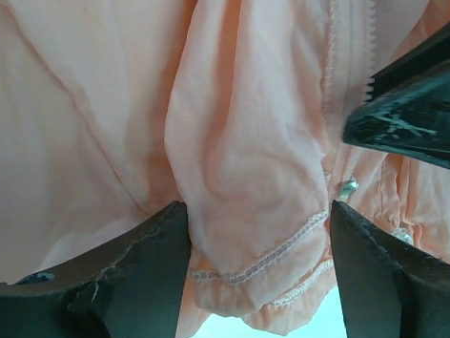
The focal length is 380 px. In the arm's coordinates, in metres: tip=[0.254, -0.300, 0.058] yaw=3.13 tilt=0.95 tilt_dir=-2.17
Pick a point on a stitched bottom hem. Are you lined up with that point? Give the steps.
Stitched bottom hem: pixel (261, 263)
Spot straight below the gripper: (259, 209)
Gap right in the image ≈ 0.000 m
Gap up in the image ≈ -0.022 m
Image right, in the arm's axes = (cos(yaw), sin(yaw)) = (cos(3.13), sin(3.13)) = (-1.000, 0.012)
Image up, in the arm's axes = (-sin(yaw), cos(yaw)) = (-0.012, -1.000)
Move = gap right · image right + gap up · image up = 0.000 · (-1.000, 0.012) + (-0.022) · (-0.012, -1.000) = (0.000, 0.022) m
New position = tip + move = (0.254, -0.300) + (0.000, 0.022) = (0.254, -0.278) m
Distance to move = √(0.000² + 0.022²) = 0.022 m
Lined up (within 0.02 m)? 0.022 ≥ 0.02, so no
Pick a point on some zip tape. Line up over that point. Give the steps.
Zip tape: pixel (350, 27)
Spot straight below the gripper: (259, 209)
Gap right in the image ≈ 0.036 m
Gap up in the image ≈ 0.072 m
Image right, in the arm's axes = (cos(yaw), sin(yaw)) = (cos(3.13), sin(3.13)) = (-1.000, 0.012)
Image up, in the arm's axes = (-sin(yaw), cos(yaw)) = (-0.012, -1.000)
Move = gap right · image right + gap up · image up = 0.036 · (-1.000, 0.012) + 0.072 · (-0.012, -1.000) = (-0.037, -0.072) m
New position = tip + move = (0.254, -0.300) + (-0.037, -0.072) = (0.217, -0.372) m
Distance to move = √((-0.037)² + (-0.072)²) = 0.081 m
Lined up already (within 0.02 m)? 0.081 ≥ 0.02, so no
